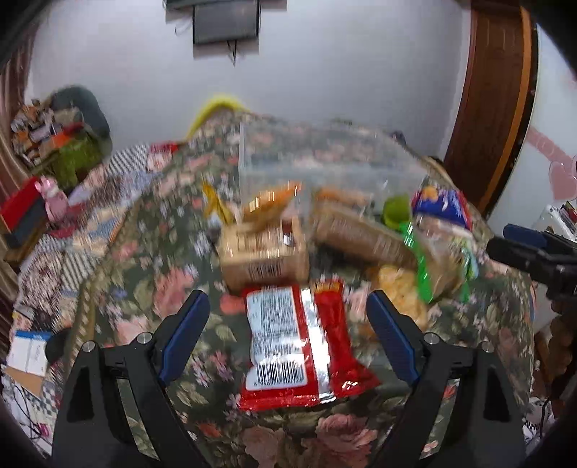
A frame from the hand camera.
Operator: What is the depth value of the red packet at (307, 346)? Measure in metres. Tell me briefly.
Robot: About 0.134 meters from the camera.
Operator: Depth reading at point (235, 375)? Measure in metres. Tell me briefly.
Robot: Point (235, 375) sits about 0.141 meters away.
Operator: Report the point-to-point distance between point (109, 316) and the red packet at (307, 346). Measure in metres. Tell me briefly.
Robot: Estimated: 0.236 meters.
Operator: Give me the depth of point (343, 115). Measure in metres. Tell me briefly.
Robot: It's about 1.471 meters away.
